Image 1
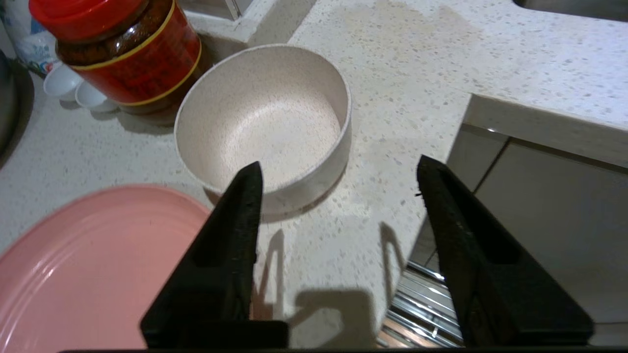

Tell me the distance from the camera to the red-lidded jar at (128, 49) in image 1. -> 21.8 cm
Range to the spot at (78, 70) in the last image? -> 22.8 cm
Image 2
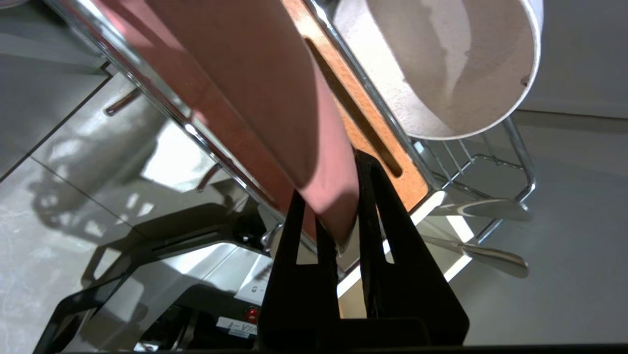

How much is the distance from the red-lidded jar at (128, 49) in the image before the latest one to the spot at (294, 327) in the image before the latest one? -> 21.6 cm
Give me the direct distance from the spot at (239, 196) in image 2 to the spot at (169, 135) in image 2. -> 22.5 cm
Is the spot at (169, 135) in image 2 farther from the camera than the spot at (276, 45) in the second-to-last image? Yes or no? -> yes
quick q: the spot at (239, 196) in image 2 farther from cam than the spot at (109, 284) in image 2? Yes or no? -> yes
